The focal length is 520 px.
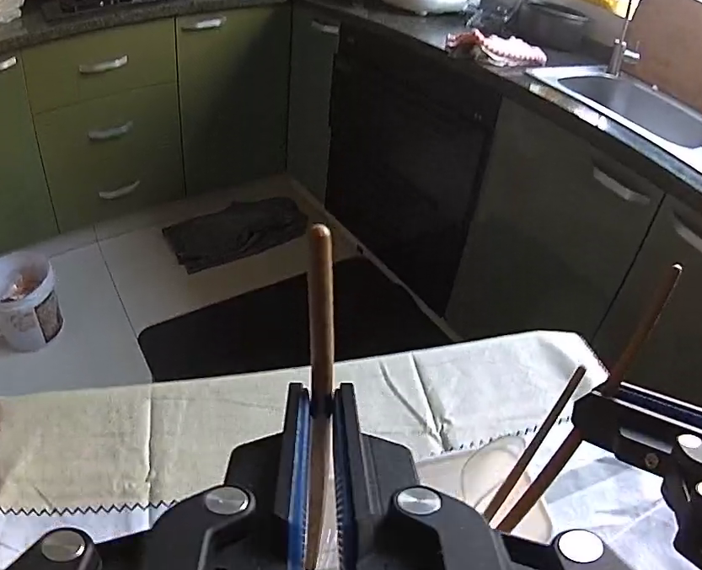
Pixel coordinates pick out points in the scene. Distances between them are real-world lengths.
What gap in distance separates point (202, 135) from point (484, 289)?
1.048 metres

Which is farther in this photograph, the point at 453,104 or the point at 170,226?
the point at 170,226

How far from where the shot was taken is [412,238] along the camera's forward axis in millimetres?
1431

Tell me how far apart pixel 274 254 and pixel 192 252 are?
0.274m

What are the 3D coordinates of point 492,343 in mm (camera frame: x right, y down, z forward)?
(146, 60, 519)

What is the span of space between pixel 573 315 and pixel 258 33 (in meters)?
1.251

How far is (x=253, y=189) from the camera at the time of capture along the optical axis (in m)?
1.935

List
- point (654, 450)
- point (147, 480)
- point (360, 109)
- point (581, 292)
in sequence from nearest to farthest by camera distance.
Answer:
1. point (654, 450)
2. point (147, 480)
3. point (581, 292)
4. point (360, 109)

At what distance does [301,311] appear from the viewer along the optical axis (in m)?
1.513

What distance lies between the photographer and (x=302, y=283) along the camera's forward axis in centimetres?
160.1

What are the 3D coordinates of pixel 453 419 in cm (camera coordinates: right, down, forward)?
(9.2, 11.9, 44.3)

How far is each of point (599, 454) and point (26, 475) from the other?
0.502m

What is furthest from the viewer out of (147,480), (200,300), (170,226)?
(170,226)

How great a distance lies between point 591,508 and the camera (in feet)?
1.250

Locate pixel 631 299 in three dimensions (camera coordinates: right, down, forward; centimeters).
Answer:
(53.5, 2.9, 88.5)

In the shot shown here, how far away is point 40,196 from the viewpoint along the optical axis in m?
1.421

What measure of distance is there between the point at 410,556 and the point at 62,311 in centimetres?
161.9

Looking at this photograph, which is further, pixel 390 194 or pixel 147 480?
pixel 390 194

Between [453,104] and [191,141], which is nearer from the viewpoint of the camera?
[453,104]

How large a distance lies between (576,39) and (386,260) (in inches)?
34.59

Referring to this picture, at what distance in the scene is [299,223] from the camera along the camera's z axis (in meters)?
1.817

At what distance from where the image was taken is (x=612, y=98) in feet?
3.632

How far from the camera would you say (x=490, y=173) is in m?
1.099
